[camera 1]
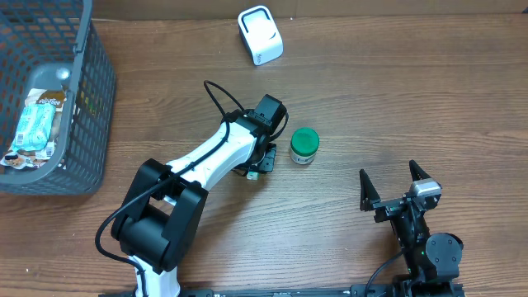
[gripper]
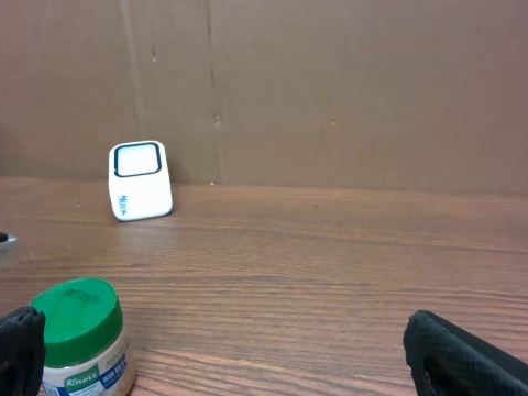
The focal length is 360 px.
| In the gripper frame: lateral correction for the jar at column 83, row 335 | Left |
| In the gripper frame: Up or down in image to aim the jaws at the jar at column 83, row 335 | Down |
